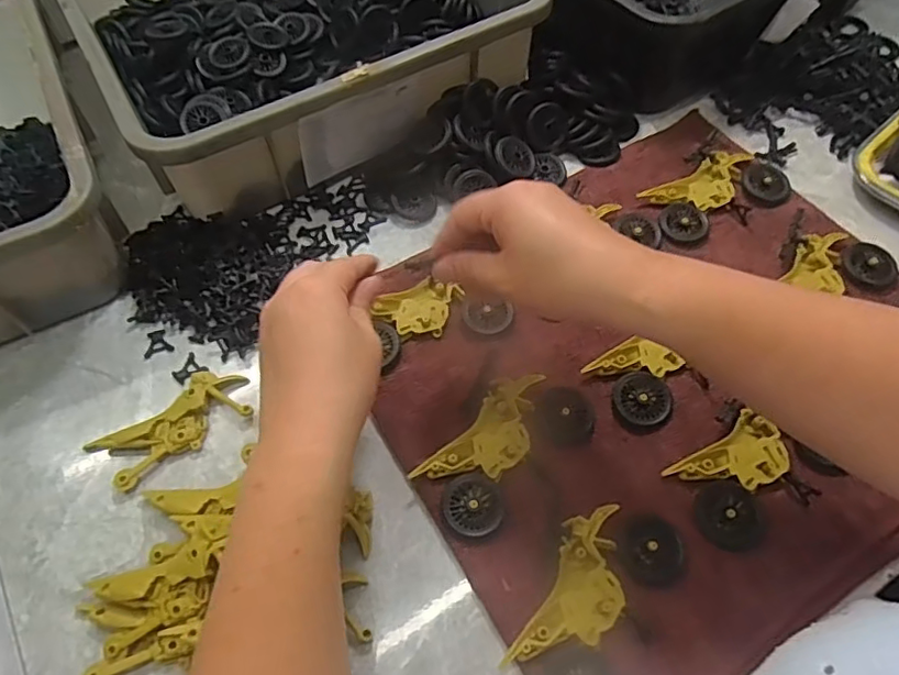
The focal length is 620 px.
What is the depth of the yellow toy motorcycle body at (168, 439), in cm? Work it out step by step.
Endpoints: (84, 450), (249, 381)
Actual size: about 11.8 cm
Size in pixels = sqrt((249 - 84)^2 + (450 - 381)^2) = 179 px
Depth = focal length * actual size / size in pixels = 620 * 11.8 / 179 = 40.9 cm
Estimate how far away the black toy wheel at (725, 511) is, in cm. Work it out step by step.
Endpoints: (693, 518), (764, 518)
Actual size: about 4.1 cm
Size in pixels = 764 - 693 = 71 px
Depth = focal length * actual size / size in pixels = 620 * 4.1 / 71 = 35.8 cm
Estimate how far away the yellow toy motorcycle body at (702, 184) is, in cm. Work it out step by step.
Endpoints: (659, 204), (750, 154)
Actual size: about 8.5 cm
Size in pixels = sqrt((750 - 659)^2 + (204 - 154)^2) = 104 px
Depth = focal length * actual size / size in pixels = 620 * 8.5 / 104 = 50.7 cm
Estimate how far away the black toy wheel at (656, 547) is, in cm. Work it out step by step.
Endpoints: (653, 515), (653, 588)
Actual size: about 4.2 cm
Size in pixels = 588 - 515 = 73 px
Depth = focal length * actual size / size in pixels = 620 * 4.2 / 73 = 35.7 cm
